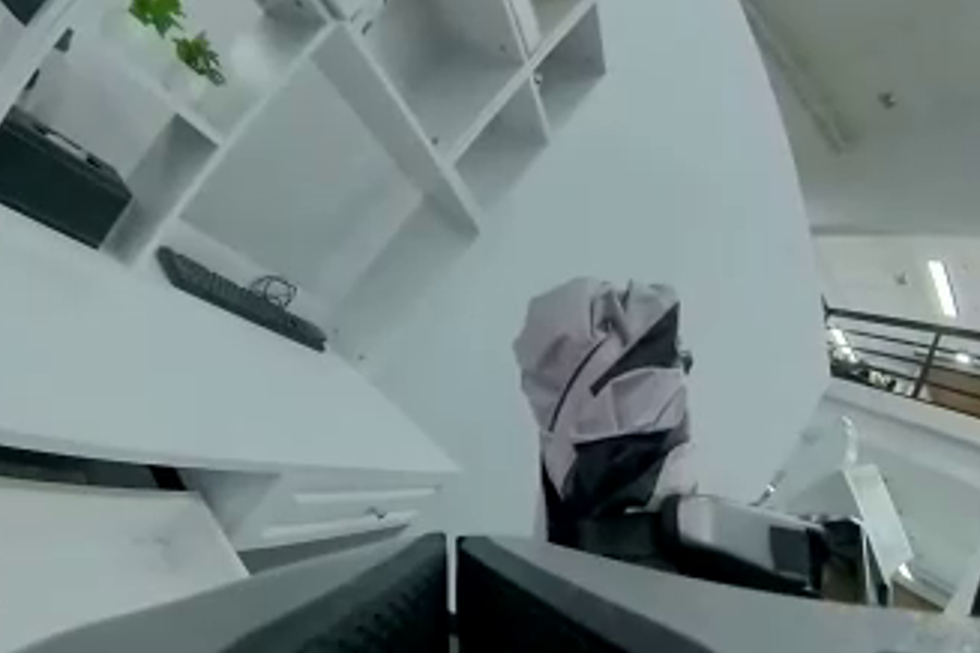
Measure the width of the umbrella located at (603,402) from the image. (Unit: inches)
2.8 inches
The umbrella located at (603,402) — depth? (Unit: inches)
7.3 inches
